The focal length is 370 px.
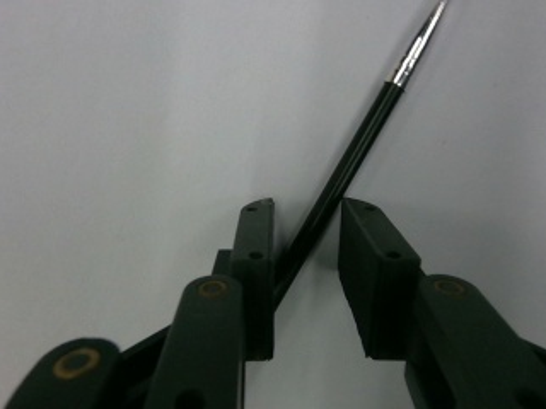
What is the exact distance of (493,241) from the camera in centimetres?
11.1

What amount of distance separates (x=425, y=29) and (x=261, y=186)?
0.213 ft

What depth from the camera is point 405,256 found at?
69 mm

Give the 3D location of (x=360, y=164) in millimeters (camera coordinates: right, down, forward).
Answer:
(26, -12, 109)

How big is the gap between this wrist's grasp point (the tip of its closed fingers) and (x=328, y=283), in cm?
1.8

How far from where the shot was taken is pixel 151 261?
0.375ft

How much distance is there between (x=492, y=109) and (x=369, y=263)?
69mm

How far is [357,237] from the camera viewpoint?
3.21 inches

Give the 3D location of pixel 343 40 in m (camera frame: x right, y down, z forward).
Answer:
(0.020, -0.047, 0.105)

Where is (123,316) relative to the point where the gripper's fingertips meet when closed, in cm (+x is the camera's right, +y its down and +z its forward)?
(-5.8, 2.8, 0.3)

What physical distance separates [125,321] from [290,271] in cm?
5.5

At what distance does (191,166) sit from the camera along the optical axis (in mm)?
111

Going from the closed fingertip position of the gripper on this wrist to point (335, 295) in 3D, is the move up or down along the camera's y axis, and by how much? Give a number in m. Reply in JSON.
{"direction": "down", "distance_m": 0.021}

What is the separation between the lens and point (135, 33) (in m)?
0.107

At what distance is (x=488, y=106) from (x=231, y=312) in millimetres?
95

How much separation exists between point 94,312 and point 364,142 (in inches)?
3.87

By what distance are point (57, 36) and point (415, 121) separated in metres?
0.107

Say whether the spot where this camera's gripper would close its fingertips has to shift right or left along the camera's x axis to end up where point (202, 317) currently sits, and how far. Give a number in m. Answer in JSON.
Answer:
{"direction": "left", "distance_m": 0.023}

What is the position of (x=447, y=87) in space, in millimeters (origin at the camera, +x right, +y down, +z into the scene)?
(51, -34, 106)

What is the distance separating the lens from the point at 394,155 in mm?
109

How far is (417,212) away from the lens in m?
0.110

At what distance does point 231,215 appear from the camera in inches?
4.42
